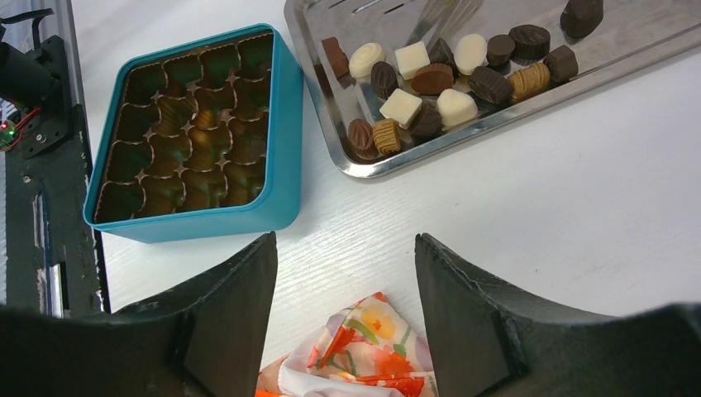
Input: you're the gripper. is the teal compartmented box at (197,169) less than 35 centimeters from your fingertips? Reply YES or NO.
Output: YES.
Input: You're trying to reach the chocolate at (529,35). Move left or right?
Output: Right.
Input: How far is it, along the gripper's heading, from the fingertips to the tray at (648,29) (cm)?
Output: 20.6 centimeters.
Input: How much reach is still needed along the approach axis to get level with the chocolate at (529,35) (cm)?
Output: 21.3 centimeters.
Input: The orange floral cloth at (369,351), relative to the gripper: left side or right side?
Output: Right.
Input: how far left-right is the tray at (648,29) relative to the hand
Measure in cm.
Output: Right by 24.3 centimeters.
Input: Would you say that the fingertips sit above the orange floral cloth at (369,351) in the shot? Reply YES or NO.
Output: YES.
